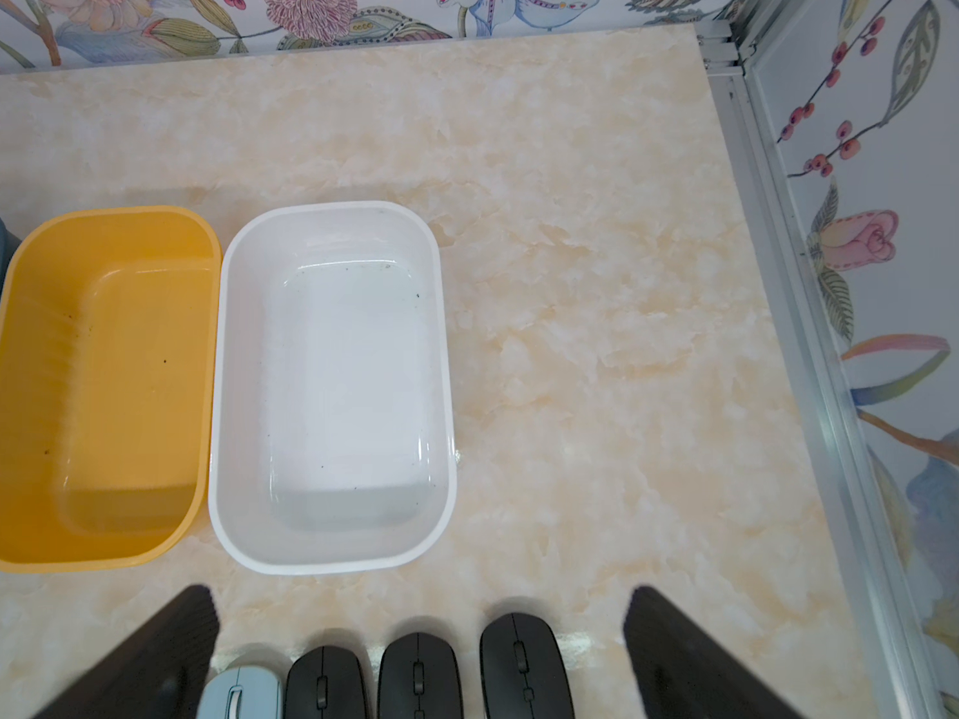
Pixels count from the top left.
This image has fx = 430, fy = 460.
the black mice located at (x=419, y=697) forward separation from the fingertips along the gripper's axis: 10.3 centimetres.
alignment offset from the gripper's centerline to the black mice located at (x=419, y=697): Left by 0.2 centimetres; down by 21.9 centimetres.
